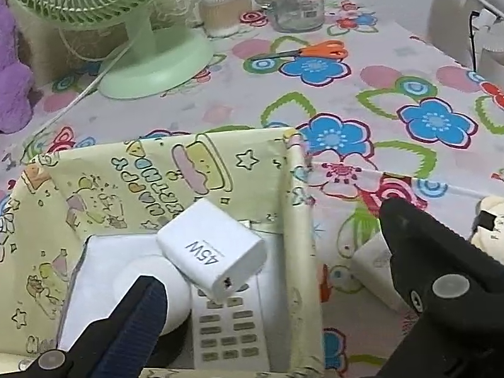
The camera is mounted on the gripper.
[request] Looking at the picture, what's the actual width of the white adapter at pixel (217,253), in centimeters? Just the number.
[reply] 6.1
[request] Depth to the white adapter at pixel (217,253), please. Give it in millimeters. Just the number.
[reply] 217
